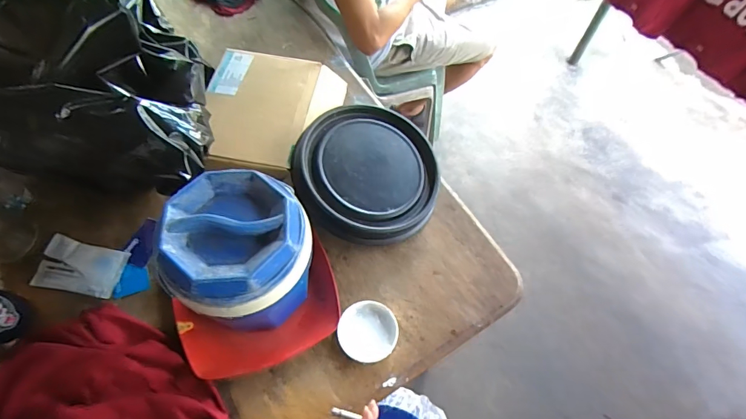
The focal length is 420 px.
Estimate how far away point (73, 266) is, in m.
0.662
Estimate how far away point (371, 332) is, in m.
0.653
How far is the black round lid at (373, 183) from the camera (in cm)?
75.2
